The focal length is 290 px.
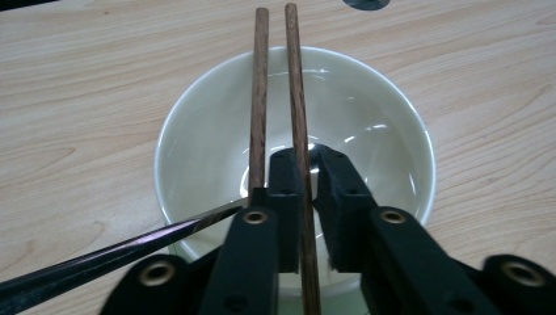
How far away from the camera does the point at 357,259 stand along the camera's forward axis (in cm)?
7.7

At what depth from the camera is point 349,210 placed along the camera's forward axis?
2.95 inches

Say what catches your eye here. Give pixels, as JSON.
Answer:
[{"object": "white bowl", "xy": [366, 124]}, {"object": "dark glossy slender rod", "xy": [118, 252]}]
